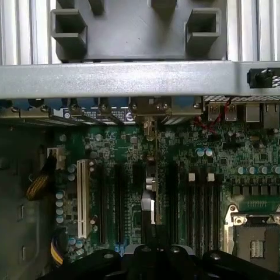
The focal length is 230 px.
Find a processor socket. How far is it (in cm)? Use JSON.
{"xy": [255, 236], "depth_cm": 25.8}
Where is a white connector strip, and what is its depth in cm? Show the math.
Location: (83, 198)
Edge pixels: (82, 159), (83, 238)
Span in the image = √((83 − 82)² + (238 − 159)²) = 79 px
Actual span ≈ 8.8 cm
Depth = focal length × actual span / span in the image = 230 × 8.8 / 79 = 25.6 cm
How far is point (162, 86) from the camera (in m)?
0.111
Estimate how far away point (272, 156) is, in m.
0.259
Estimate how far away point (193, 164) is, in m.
0.261
